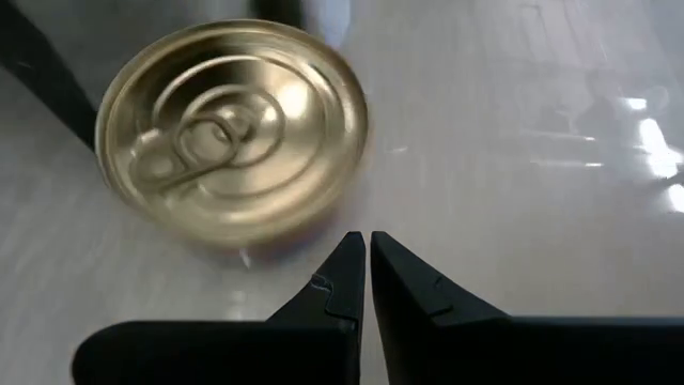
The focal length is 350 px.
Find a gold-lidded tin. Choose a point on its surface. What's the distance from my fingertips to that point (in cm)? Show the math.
Where the fingertips would meet: pixel (377, 251), depth ≈ 10.9 cm
Gold-lidded tin: pixel (231, 134), depth ≈ 11.7 cm
Forward = object depth − fingertip depth = 11.7 − 10.9 = 0.8 cm
Right of the fingertips ≈ -4.9 cm
Down from the fingertips ≈ -3.8 cm
Distance = √(forward² + right² + down²) = √(0.8² + (-4.9)² + (-3.8)²) = 6.3 cm
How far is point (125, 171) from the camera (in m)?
0.107
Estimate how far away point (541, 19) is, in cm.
22.1
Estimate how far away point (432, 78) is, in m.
0.189
